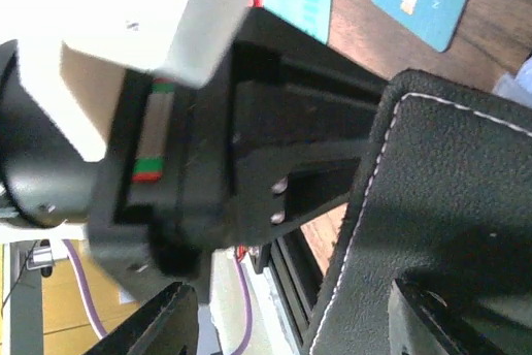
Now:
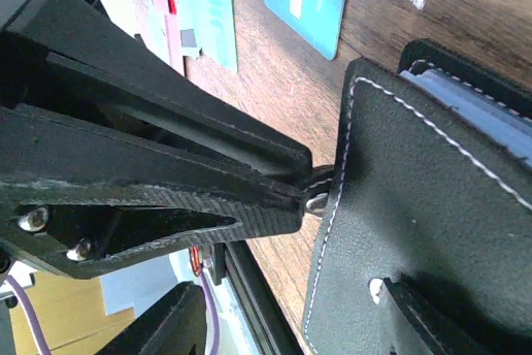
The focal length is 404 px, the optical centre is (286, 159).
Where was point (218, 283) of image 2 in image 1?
[259, 271]
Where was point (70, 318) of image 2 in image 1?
hidden
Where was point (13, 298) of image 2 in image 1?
[49, 268]
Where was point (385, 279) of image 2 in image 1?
moved
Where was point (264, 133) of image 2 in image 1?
moved
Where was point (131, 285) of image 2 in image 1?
hidden
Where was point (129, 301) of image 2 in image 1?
hidden
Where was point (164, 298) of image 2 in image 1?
on the gripper
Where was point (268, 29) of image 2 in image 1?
[371, 24]
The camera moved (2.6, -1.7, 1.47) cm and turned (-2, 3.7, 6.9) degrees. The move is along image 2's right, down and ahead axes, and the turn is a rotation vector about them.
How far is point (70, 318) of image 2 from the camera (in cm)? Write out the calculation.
Match in image 1: hidden, so can't triangulate
Depth by eye ≈ 336.7 cm
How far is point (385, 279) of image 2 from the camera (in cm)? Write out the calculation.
Match in image 1: it moved, so can't triangulate
Depth by eye ≈ 9.3 cm
